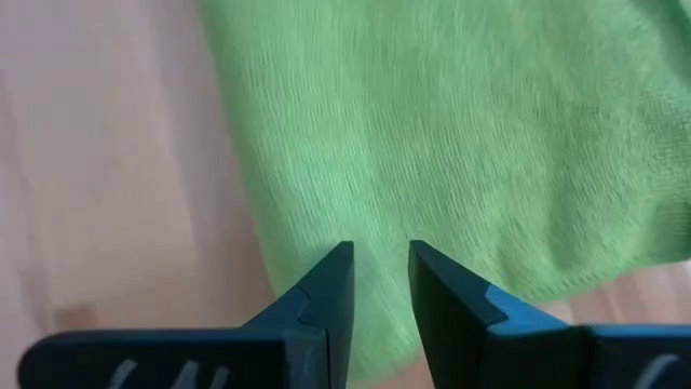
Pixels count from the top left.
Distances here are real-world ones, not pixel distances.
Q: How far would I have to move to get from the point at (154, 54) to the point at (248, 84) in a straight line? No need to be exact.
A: Roughly 41 mm.
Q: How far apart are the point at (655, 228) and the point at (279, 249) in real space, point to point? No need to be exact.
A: Roughly 147 mm.
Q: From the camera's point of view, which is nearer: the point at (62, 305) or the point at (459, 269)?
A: The point at (459, 269).
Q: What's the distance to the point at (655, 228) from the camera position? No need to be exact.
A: Roughly 138 mm.
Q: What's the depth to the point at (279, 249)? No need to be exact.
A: Roughly 122 mm.
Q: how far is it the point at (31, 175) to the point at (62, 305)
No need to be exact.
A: Roughly 47 mm.
